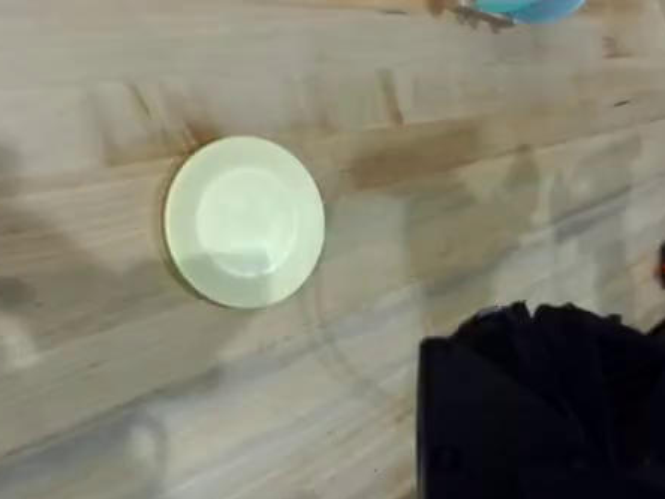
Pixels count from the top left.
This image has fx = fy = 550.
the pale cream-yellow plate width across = 11.4cm.
